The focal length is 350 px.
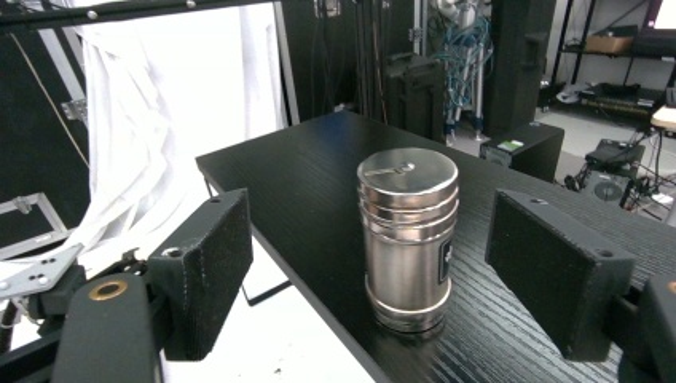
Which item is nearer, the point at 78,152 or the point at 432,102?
the point at 78,152

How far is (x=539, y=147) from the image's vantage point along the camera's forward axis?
5.078 feet

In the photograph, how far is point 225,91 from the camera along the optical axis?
1769 mm

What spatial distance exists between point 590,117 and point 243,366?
120.49 inches

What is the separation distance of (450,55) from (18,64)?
212.0 centimetres

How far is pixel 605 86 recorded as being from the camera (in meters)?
2.46

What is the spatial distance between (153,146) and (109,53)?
41.8cm

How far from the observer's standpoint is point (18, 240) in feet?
5.15

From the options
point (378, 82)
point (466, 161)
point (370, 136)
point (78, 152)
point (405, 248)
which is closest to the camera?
point (405, 248)

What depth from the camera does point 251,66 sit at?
1.78 meters

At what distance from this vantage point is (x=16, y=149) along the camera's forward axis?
4.734ft

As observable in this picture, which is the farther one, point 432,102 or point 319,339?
point 432,102

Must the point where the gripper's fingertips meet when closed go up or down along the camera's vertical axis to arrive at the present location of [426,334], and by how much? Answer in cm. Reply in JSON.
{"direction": "down", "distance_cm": 6.3}

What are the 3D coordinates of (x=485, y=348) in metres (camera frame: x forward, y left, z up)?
(0.157, -0.067, -0.072)

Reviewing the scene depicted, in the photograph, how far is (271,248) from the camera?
23.6cm

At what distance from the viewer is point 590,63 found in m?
2.68

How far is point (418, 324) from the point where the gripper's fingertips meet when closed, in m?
0.08

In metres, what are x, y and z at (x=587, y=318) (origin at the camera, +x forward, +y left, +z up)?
(0.070, -0.051, -0.026)

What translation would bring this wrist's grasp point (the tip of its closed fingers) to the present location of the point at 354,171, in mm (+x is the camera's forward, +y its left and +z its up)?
(201, -6, 24)

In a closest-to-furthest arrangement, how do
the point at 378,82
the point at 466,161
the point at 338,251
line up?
the point at 338,251
the point at 466,161
the point at 378,82

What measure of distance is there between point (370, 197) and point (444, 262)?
4.6 centimetres

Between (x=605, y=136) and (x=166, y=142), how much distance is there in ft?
8.84

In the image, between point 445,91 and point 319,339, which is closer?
point 319,339

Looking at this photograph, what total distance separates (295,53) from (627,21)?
2.36 metres

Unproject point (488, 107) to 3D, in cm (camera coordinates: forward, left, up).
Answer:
(235.1, -102.7, 56.4)

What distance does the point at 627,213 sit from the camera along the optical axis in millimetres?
227

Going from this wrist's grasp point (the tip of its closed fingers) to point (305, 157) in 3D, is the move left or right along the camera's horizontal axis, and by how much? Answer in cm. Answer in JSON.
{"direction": "left", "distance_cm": 4.1}
